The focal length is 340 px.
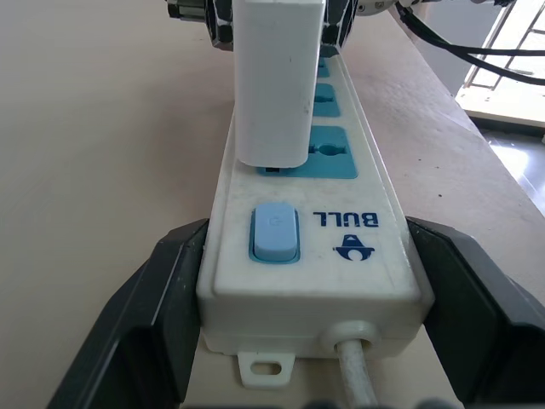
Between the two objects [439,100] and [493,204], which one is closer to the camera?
[493,204]

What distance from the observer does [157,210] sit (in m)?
0.134

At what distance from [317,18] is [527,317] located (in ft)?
0.239

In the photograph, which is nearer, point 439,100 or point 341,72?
point 341,72

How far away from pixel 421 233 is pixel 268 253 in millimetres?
41

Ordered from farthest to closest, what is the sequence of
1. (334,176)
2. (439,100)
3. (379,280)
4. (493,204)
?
(439,100) → (493,204) → (334,176) → (379,280)

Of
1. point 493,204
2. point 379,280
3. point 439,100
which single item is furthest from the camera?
point 439,100

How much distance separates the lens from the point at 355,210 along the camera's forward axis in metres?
0.097

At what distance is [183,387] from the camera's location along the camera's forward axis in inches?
2.81

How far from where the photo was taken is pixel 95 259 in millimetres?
115

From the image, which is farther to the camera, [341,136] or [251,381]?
[341,136]

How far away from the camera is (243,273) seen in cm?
7.9

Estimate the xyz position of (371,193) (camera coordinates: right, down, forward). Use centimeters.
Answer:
(3.0, -0.3, 10.3)

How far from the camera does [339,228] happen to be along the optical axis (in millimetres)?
92

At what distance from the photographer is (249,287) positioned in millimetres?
76

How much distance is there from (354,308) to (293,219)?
0.088ft

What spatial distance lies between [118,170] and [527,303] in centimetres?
14.8

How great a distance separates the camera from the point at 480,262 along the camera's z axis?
70mm

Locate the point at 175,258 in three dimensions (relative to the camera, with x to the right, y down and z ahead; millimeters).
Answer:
(-22, 12, 75)

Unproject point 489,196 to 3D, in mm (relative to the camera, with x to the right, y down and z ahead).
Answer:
(110, -4, 170)

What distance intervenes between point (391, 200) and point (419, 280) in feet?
0.097

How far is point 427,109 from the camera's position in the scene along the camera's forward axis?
0.771 ft

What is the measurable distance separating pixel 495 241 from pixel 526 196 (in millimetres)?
50
